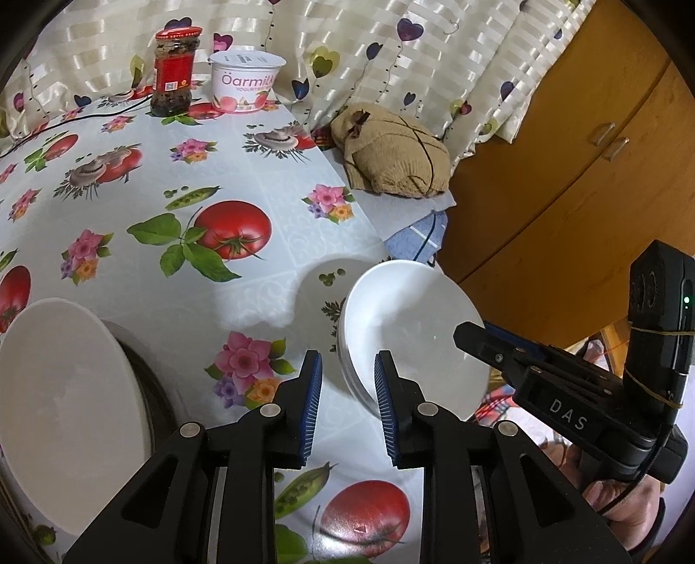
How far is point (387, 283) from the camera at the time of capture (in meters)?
0.170

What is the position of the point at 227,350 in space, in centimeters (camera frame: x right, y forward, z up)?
(-7.8, 16.3, -3.9)

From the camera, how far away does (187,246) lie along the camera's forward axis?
0.607 feet

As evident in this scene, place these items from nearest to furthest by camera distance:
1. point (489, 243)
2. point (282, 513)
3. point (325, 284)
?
point (282, 513) → point (325, 284) → point (489, 243)

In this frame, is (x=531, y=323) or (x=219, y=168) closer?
(x=219, y=168)

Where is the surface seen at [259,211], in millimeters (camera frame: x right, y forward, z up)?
(-79, 229, 73)

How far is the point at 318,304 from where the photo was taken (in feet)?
0.673

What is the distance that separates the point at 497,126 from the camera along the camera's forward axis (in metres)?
0.575

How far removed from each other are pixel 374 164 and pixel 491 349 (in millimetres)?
451

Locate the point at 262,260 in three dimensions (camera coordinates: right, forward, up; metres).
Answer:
(-0.066, 0.206, 0.025)

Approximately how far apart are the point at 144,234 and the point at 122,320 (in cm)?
7.8

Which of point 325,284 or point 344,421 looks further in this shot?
point 325,284

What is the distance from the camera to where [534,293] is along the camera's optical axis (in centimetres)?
70.5

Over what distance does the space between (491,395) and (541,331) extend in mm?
292

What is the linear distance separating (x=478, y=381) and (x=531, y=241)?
73.8cm

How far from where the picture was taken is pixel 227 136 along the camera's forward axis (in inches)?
10.67

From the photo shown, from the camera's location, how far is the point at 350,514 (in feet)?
0.440

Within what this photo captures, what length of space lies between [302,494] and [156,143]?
1.247 ft

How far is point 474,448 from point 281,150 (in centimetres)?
33.5

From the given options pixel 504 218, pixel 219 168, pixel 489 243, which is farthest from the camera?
pixel 489 243

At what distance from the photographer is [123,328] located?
0.449 feet

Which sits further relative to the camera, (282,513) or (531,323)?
(531,323)

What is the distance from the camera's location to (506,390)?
2.163 feet
